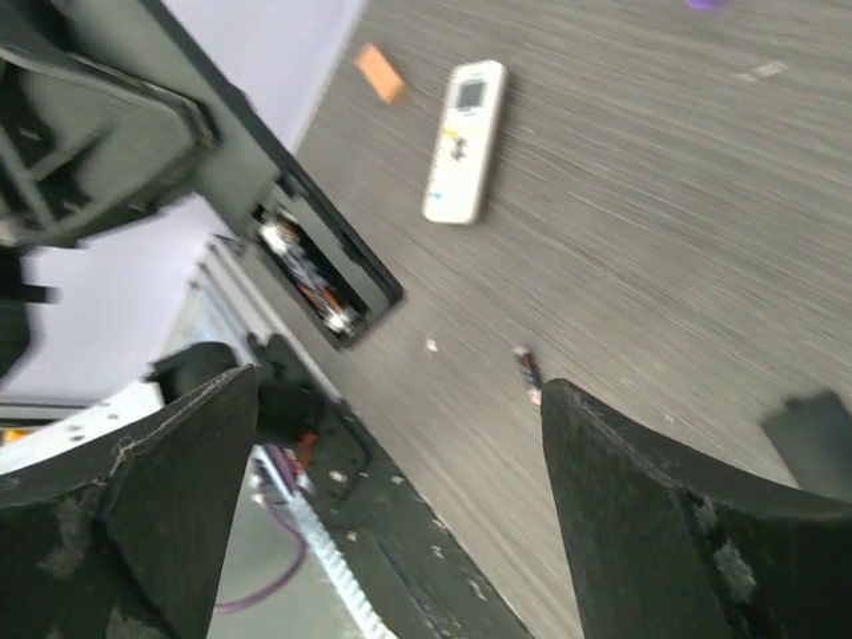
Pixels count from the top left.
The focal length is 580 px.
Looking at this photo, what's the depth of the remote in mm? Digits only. 462
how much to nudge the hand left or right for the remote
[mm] 54 to the right
